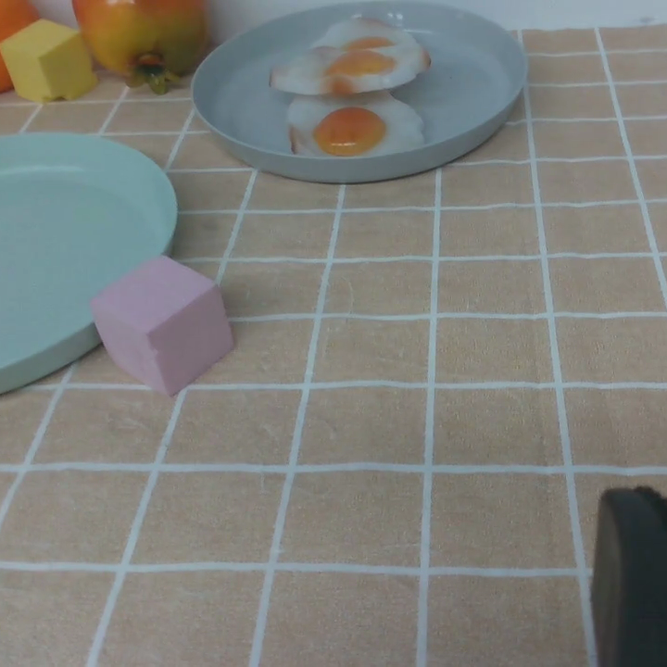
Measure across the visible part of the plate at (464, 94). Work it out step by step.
Real span ≈ 18.5 cm
Opposite edges: (194, 102), (525, 82)
Apparent span = √((525 - 194)² + (102 - 82)²) = 332 px
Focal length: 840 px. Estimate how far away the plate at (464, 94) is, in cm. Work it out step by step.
Depth = focal length × real span / apparent span = 840 × 18.5 / 332 = 46.8 cm
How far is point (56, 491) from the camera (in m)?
0.294
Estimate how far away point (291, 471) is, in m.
0.294
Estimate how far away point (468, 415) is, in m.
0.308
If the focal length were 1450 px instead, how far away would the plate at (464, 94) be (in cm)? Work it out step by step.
Depth = focal length × real span / apparent span = 1450 × 18.5 / 332 = 80.8 cm
